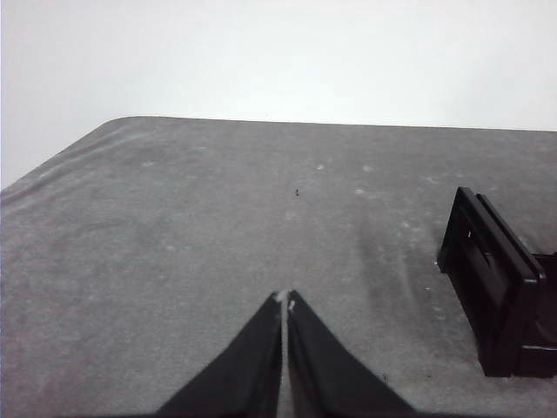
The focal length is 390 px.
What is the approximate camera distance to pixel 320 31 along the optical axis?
650 millimetres

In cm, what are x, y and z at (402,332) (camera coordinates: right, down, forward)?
(8.5, 8.9, 28.9)

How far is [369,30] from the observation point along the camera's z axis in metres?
0.645

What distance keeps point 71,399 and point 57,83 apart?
0.652m

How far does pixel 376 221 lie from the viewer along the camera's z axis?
1.390 feet

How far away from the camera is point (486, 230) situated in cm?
26.8

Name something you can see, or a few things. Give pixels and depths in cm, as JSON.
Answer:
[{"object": "rack", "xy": [499, 286], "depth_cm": 25.4}]

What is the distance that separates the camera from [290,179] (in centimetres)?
51.5

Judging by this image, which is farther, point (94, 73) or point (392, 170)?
point (94, 73)

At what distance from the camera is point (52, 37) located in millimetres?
680

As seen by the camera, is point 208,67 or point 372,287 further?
point 208,67

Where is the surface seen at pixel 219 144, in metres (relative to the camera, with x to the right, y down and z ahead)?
(-0.104, -0.104, 0.629)

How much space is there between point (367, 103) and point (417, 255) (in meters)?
0.404

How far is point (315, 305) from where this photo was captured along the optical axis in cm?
31.1

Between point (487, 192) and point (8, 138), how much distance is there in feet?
2.778

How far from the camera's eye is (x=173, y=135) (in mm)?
662

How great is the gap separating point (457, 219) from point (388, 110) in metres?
0.427

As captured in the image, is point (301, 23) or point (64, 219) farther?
point (301, 23)
